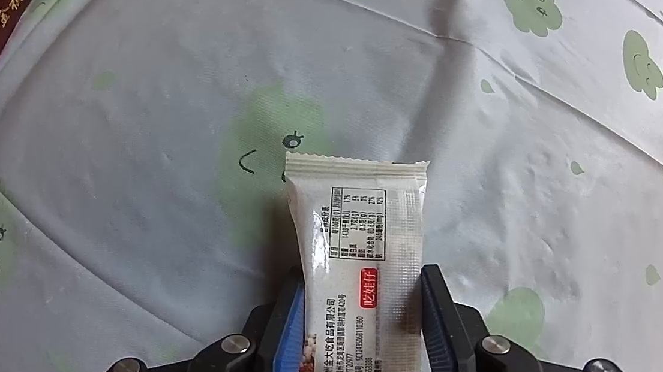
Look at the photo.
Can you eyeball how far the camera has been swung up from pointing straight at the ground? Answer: about 20°
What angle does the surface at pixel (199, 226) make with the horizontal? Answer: about 0°
